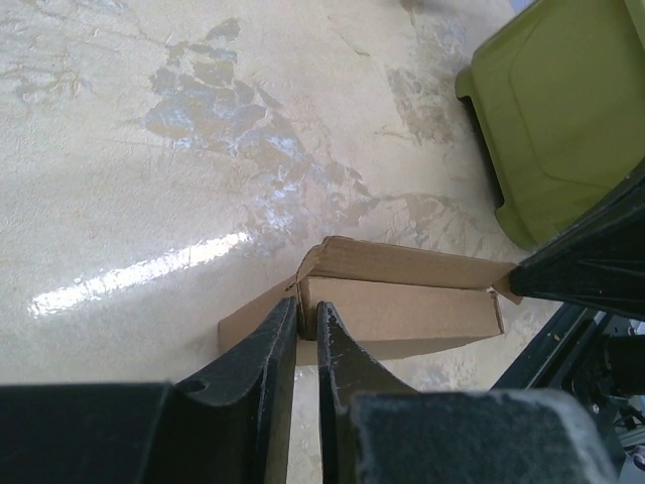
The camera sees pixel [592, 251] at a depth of eighteen centimetres.
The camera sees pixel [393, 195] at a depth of thirty-two centimetres.
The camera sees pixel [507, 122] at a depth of thirty-eight centimetres.
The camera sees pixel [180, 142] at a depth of twenty-three centimetres.
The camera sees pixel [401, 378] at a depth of twenty-eight centimetres.
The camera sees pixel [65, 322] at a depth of seventeen centimetres.
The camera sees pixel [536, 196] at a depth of thirty-six centimetres.
